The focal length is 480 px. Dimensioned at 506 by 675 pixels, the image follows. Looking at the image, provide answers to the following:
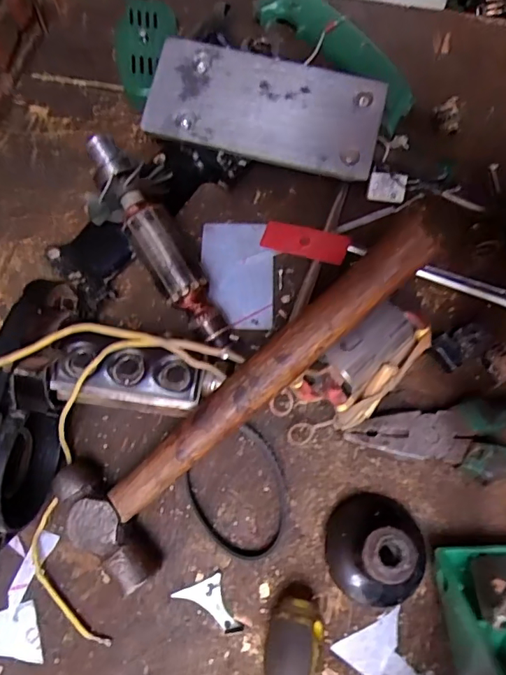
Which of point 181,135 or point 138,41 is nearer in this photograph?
point 181,135

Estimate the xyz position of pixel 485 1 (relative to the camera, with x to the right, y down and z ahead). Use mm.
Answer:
(679, -983, 1407)

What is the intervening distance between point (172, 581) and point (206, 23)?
0.43 metres

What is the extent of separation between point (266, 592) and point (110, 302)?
0.662 ft

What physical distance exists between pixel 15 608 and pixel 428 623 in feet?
0.73

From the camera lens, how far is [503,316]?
33.0cm

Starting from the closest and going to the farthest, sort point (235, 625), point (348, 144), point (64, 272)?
point (235, 625) → point (64, 272) → point (348, 144)

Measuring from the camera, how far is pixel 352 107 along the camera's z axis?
34.7 cm

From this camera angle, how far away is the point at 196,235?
1.142 feet

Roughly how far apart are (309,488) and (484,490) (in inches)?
4.13

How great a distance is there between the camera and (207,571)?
0.881 ft

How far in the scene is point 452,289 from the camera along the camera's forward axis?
13.15 inches

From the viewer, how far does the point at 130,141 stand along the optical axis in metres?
0.38

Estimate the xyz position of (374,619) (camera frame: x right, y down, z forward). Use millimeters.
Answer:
(67, 154, 263)

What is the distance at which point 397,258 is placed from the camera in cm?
24.6

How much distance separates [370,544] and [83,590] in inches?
6.17

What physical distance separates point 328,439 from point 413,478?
0.181 ft

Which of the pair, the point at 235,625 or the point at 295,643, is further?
the point at 235,625

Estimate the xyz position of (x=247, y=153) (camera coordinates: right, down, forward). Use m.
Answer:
(-0.004, -0.132, 0.346)

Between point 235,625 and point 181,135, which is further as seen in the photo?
point 181,135

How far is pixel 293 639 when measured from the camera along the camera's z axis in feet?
0.77

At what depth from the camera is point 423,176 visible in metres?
0.35

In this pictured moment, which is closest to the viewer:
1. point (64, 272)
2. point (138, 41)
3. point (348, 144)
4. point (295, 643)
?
point (295, 643)
